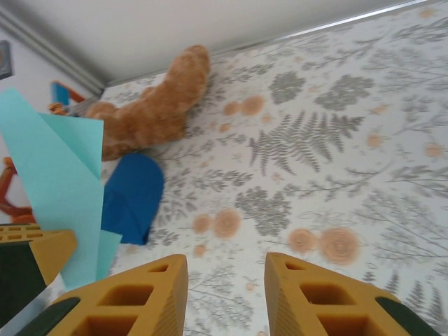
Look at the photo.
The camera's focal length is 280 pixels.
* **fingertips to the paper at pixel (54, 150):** 19 cm.
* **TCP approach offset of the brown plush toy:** 37 cm.
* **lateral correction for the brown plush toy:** Left.
